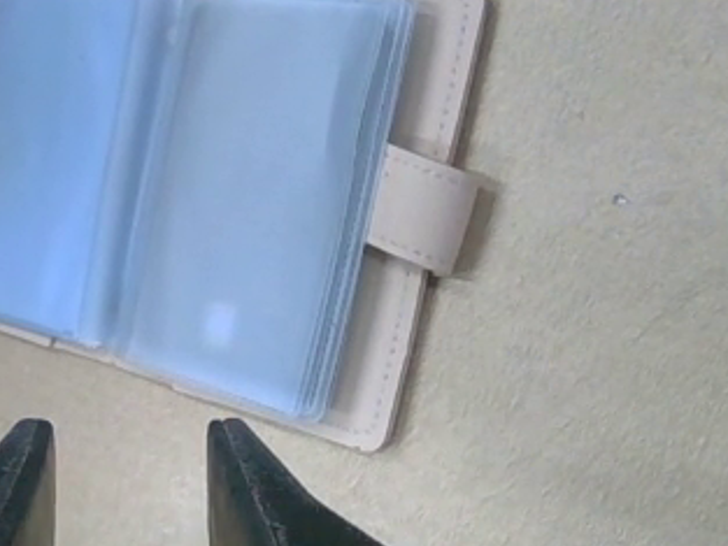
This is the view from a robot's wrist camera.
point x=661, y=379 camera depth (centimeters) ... 21
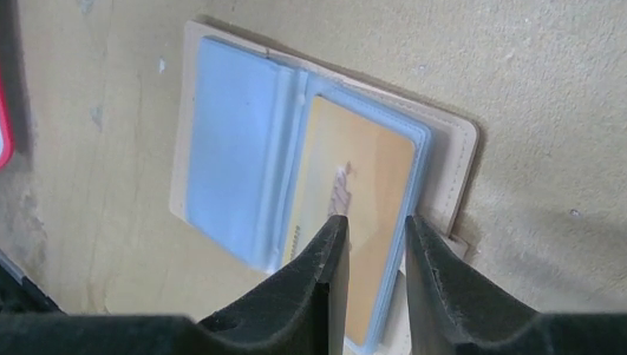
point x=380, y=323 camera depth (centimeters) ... 20
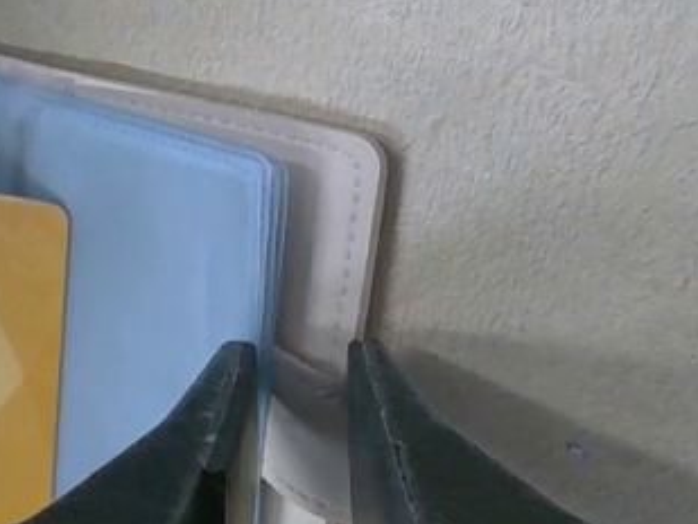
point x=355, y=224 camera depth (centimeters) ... 15
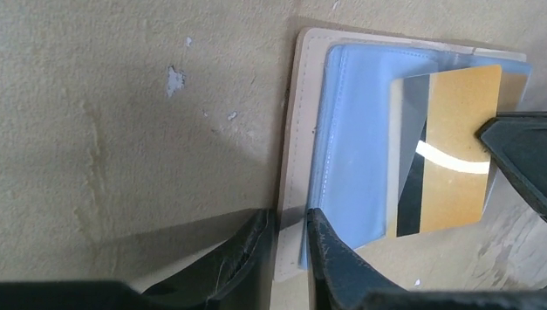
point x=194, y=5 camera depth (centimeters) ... 11
